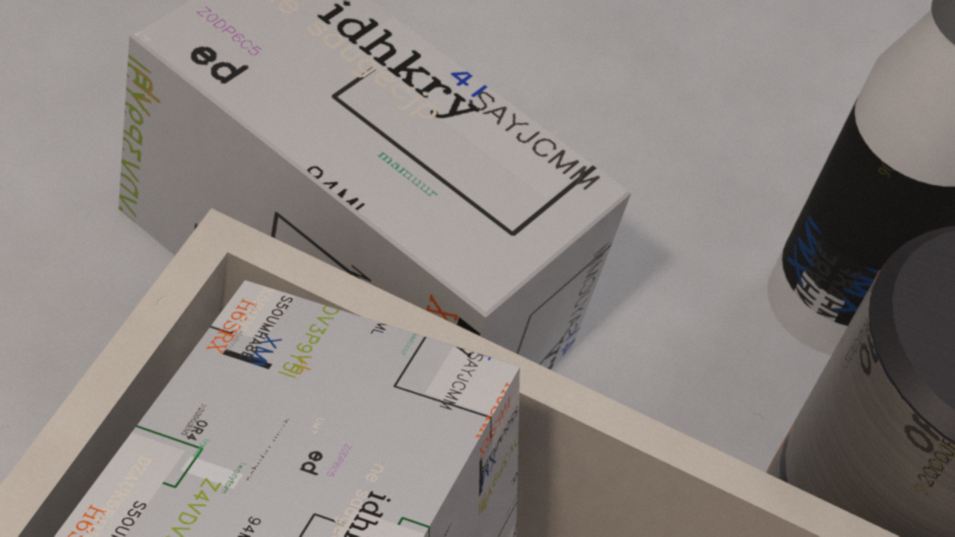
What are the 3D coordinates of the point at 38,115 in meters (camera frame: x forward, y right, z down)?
(0.576, -0.134, -0.046)

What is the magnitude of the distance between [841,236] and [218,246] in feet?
0.610

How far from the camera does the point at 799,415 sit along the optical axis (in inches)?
19.51

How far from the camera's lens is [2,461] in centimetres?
50.0

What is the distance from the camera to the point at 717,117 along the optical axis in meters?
0.632

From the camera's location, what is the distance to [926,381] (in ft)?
1.416

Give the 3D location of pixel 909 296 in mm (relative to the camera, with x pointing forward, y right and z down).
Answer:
(447, 102, 7)

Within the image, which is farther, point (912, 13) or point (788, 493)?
point (912, 13)

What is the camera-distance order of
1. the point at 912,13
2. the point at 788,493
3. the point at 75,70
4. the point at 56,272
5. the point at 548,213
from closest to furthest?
the point at 788,493, the point at 548,213, the point at 56,272, the point at 75,70, the point at 912,13

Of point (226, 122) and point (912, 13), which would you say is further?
point (912, 13)

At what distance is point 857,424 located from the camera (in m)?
0.452

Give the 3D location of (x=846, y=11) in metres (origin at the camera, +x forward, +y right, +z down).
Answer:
(0.678, 0.132, -0.092)

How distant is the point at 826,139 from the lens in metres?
0.635

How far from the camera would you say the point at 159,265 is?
1.803 ft

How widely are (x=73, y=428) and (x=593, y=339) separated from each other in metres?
0.188

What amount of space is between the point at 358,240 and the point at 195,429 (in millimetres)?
101

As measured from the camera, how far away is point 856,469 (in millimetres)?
457

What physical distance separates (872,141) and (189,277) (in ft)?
0.628

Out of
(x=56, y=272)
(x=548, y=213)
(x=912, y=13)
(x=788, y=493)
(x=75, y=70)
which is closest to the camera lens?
(x=788, y=493)

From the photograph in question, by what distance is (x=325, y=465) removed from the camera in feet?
1.283

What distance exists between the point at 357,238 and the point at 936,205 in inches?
6.38

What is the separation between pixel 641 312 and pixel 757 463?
59 mm
